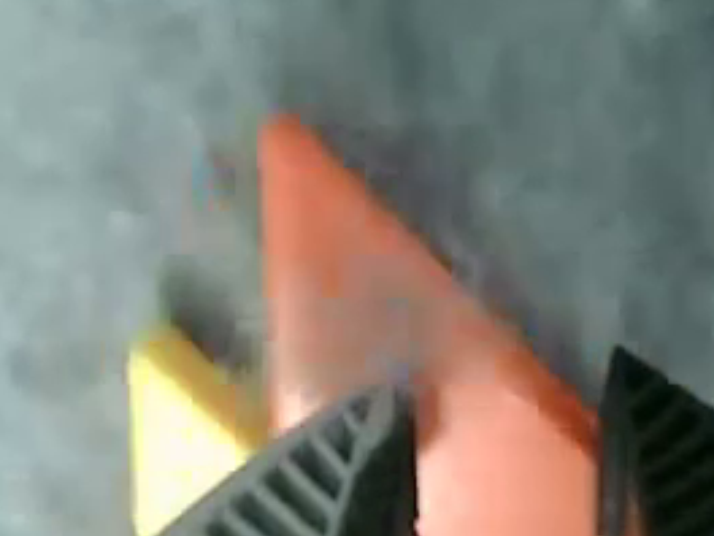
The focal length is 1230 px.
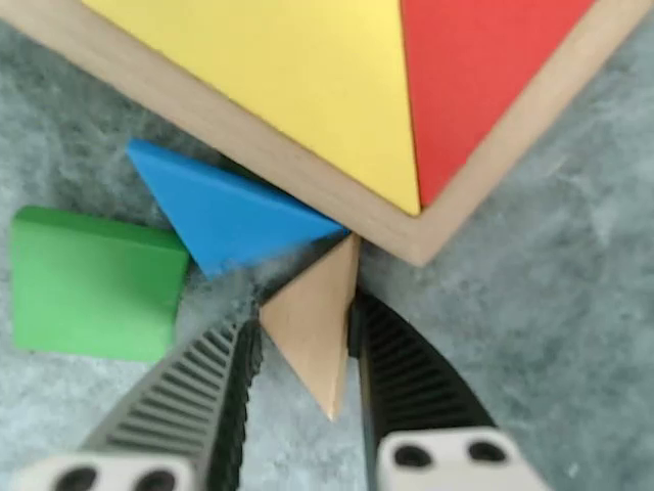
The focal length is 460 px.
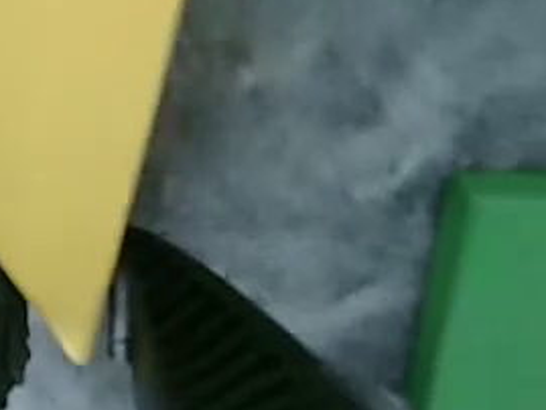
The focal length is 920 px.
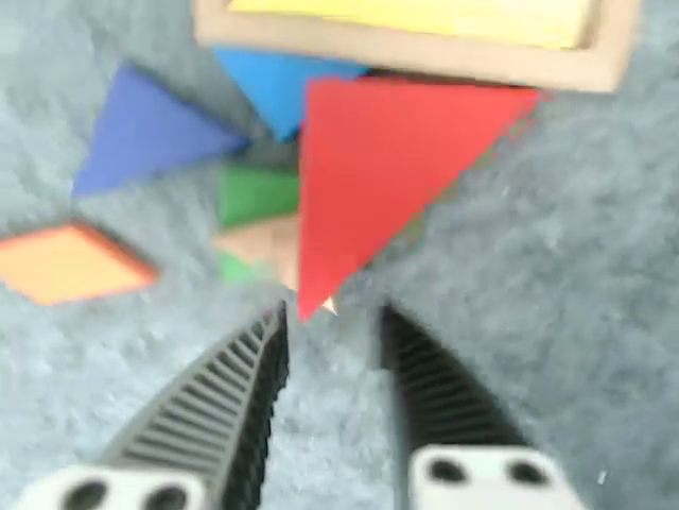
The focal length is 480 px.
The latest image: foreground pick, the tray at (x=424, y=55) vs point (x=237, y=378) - Point (x=237, y=378)
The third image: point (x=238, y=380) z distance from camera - 0.096 m
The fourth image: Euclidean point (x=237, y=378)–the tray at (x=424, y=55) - 0.097 m
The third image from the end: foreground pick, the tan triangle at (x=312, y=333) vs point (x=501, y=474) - Point (x=501, y=474)
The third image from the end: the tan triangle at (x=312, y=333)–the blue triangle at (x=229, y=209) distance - 0.038 m
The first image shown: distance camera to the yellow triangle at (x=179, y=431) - 0.127 m
